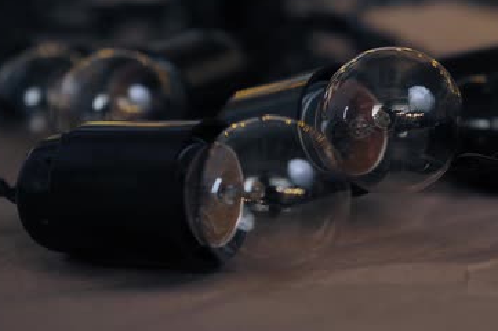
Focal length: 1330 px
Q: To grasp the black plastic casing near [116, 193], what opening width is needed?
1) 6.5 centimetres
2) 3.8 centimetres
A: 2)
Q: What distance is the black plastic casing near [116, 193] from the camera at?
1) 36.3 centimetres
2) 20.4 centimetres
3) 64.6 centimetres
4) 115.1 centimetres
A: 1)
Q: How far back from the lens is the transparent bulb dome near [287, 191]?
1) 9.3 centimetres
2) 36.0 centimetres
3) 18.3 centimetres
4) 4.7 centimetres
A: 2)
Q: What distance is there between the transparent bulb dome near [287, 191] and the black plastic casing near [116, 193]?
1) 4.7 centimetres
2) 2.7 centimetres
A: 1)
